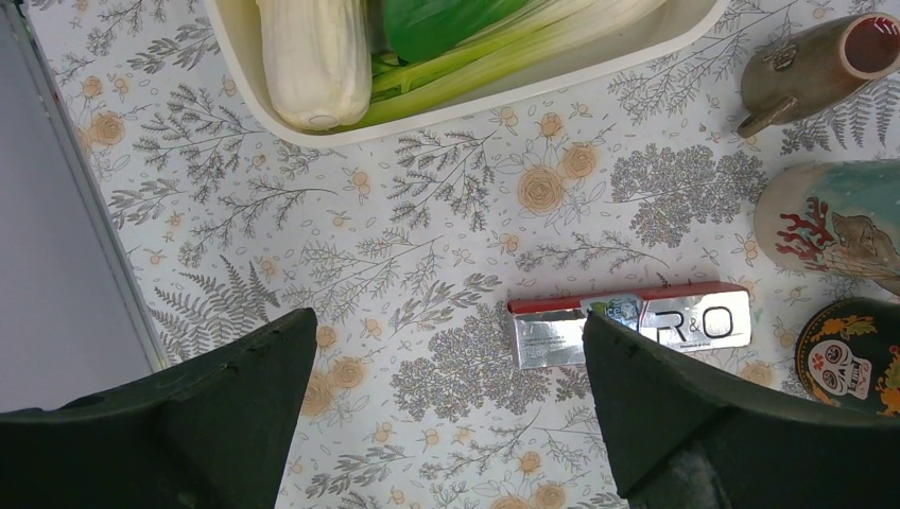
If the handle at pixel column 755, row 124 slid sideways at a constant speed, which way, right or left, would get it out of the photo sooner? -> Right.
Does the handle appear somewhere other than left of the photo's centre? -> Yes.
